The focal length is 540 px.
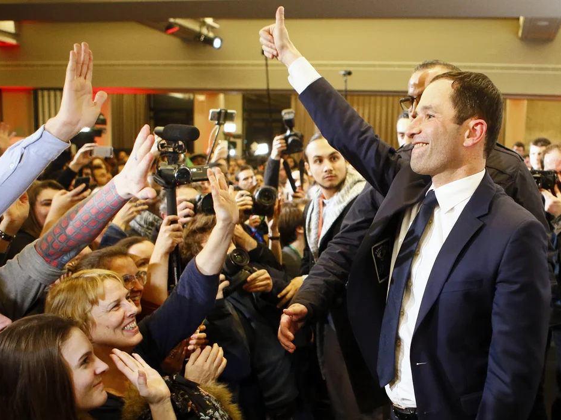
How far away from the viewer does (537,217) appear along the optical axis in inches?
55.2

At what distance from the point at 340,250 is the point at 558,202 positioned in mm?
1414

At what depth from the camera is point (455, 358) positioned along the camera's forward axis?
3.92ft

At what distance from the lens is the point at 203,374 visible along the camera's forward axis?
5.10 ft

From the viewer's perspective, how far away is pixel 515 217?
116 centimetres

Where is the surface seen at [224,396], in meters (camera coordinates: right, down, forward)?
(-0.15, 0.49, 1.41)

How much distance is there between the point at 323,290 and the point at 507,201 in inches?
23.5

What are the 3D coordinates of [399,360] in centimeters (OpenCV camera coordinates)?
(30, 37, 134)

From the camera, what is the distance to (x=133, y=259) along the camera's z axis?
82.6 inches

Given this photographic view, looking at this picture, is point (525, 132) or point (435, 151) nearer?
point (435, 151)

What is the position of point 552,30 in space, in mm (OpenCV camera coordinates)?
(3591, -2371, 7171)

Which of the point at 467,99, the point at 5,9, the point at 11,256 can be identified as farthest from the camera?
the point at 5,9

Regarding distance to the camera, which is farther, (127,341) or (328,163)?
(328,163)

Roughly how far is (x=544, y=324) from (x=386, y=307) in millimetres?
374

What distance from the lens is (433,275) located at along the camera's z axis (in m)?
1.21

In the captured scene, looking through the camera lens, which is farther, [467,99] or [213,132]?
[213,132]

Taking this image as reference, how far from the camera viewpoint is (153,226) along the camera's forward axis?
2.89 m

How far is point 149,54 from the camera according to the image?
26.9ft

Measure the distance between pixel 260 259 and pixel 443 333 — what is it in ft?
3.81

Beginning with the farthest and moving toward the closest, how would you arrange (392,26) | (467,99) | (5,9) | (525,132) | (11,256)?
(525,132)
(392,26)
(5,9)
(11,256)
(467,99)

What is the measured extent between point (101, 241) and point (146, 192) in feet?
4.03

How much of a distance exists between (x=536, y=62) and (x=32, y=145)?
7.96 metres

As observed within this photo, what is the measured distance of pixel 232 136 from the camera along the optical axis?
9.44 meters
